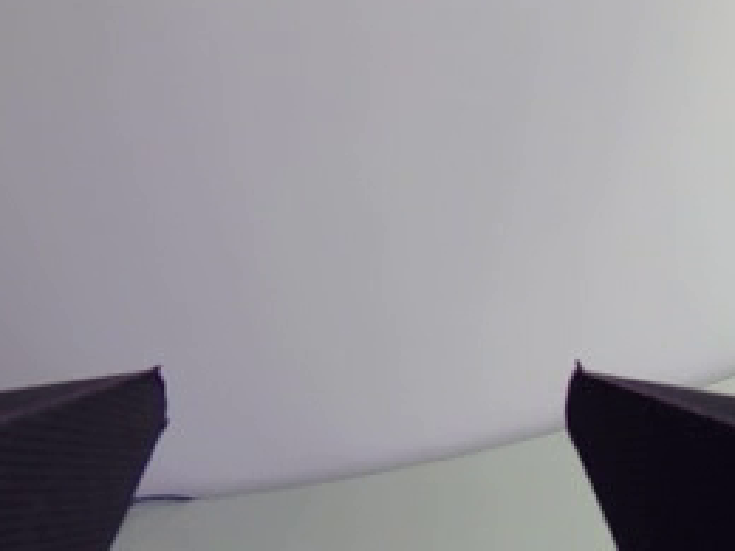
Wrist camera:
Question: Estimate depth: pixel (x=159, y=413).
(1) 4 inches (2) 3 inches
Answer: 1

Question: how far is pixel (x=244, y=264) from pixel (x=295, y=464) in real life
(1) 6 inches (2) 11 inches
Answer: 2

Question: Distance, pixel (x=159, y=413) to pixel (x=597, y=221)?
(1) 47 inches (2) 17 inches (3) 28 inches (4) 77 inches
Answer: 3

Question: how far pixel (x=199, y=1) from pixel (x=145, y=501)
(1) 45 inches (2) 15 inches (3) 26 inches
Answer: 3

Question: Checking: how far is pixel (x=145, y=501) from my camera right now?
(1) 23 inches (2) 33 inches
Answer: 2

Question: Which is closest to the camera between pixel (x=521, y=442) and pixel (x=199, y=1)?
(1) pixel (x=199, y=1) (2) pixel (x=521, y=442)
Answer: 1

